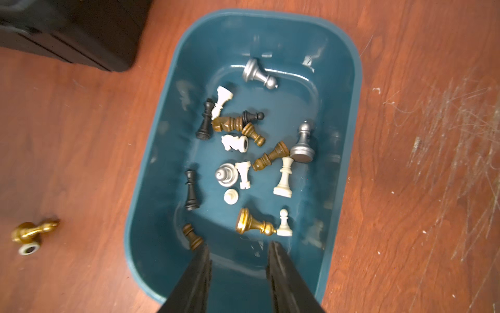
Question: What is the remaining forward travel for the fingers to reach the silver pawn at x=252, y=73, in metres? Roughly is fine. Use a full sentence.
Answer: Along the gripper's pointing direction, the silver pawn at x=252, y=73 lies ahead of the fingertips by 0.16m.

Question: What is the remaining forward travel for the fingers to reach the teal storage box at x=304, y=51, in metres? Roughly is fine. Use a full sentence.
Answer: Along the gripper's pointing direction, the teal storage box at x=304, y=51 lies ahead of the fingertips by 0.14m.

Question: How much should the hand move in the plane perpendicular to the gripper's axis to point right at the teal storage box at x=304, y=51, in metres? Roughly is fine. Use a full sentence.
Answer: Depth aside, aligning with the teal storage box at x=304, y=51 needs a move of 0.06m to the right and 0.10m up.

Question: by how far is the silver pawn at x=252, y=73 above or below the gripper axis in the wrist cam image
Give it in metres. Roughly is fine. Use a full sentence.
Answer: In the wrist camera image, the vertical offset of the silver pawn at x=252, y=73 from the gripper's pointing line is 0.08m up.

